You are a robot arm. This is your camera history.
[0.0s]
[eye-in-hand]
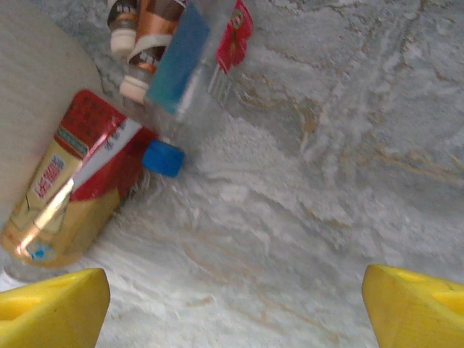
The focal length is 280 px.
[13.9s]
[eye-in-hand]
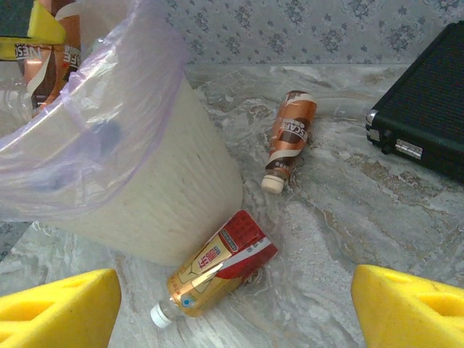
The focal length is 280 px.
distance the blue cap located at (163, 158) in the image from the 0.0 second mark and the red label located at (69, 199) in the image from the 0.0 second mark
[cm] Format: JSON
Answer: {"result_cm": 7.7}
